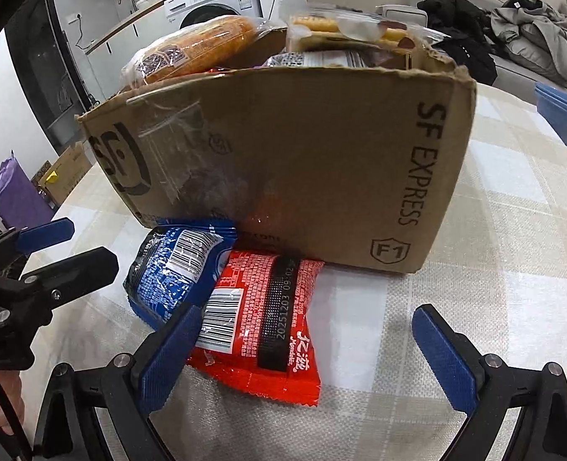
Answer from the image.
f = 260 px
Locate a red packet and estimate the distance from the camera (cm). 265,322, 11 cm
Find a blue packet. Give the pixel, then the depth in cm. 174,272, 13 cm
